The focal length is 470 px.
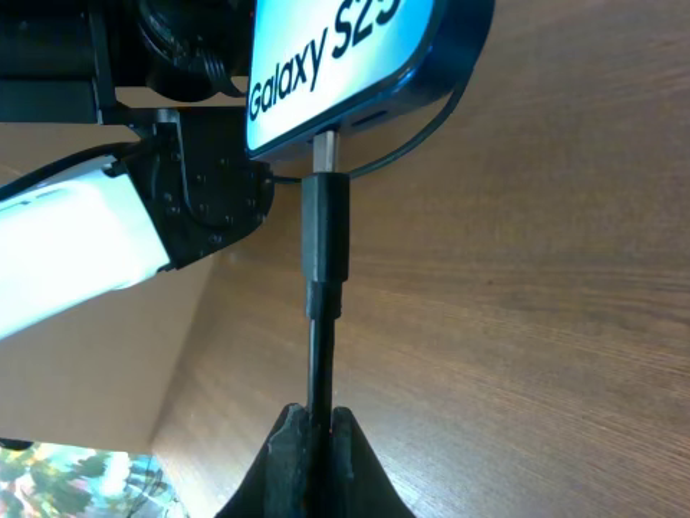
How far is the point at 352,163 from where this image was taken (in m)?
0.63

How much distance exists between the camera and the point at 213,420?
68.4 centimetres

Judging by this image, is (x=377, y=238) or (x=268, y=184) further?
(x=377, y=238)

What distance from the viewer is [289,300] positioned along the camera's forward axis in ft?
2.10

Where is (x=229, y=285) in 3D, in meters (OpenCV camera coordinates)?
(-0.203, 0.047, 0.812)

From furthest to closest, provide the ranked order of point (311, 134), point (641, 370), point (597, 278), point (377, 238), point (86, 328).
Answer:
point (86, 328) → point (377, 238) → point (597, 278) → point (641, 370) → point (311, 134)

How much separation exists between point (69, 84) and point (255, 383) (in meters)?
0.50

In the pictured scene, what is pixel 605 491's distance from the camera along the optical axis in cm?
28.4

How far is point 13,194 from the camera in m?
0.20

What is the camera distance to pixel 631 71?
0.37 metres

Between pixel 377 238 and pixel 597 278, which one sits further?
pixel 377 238

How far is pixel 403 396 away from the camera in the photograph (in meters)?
0.43

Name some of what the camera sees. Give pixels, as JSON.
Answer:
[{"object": "black charger cable", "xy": [319, 367]}]

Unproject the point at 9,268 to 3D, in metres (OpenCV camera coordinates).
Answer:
(-0.146, 0.004, 0.195)

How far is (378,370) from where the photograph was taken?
1.516 ft

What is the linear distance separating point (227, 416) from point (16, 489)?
7.024ft

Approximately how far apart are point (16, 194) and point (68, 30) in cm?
7.6

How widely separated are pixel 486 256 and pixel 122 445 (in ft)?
2.47
